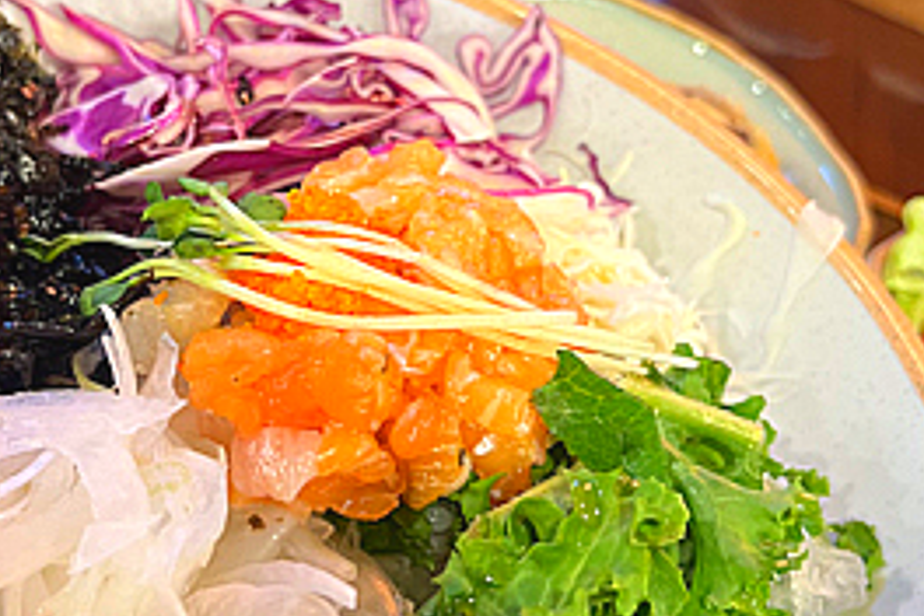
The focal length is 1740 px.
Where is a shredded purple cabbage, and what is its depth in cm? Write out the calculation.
Location: (295, 92)
Edge pixels: (50, 64), (554, 106)
Size in pixels = sqrt((554 - 50)^2 + (106 - 64)^2) = 506 px
Real size: about 11.4 cm
Depth = focal length * real size / size in pixels = 1740 * 11.4 / 506 = 39.2 cm
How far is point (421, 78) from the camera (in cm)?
39.2
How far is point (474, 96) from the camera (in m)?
0.40
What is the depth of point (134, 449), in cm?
31.0
